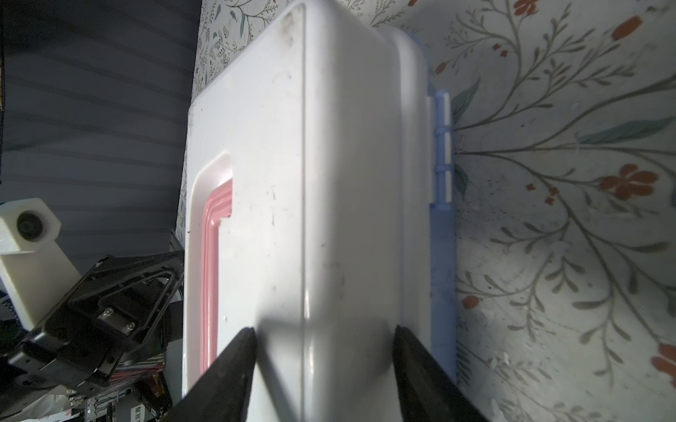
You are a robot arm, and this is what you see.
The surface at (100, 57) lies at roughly 19.1 inches from the camera.
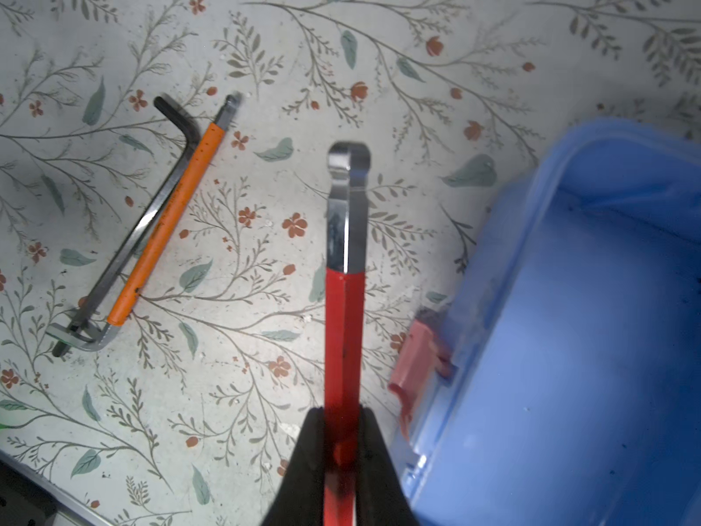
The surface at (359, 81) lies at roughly 7.6 inches from the camera.
